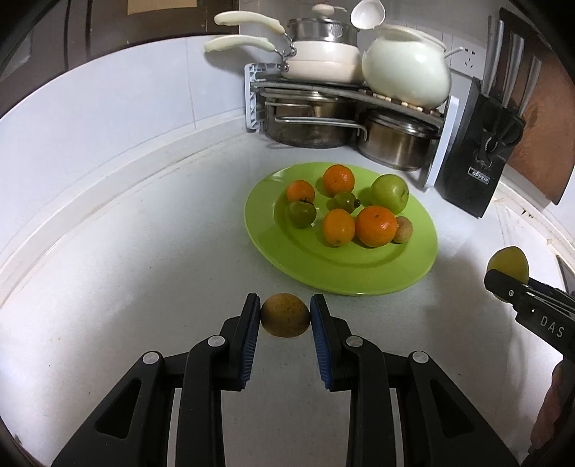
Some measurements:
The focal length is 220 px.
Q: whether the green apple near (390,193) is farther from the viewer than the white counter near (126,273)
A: Yes
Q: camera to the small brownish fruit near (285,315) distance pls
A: 11.0 cm
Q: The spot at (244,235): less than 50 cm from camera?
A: Yes
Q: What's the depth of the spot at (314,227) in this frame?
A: 23.2 cm
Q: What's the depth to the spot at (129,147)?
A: 28.6 cm
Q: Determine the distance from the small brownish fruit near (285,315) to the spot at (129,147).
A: 38.0 cm
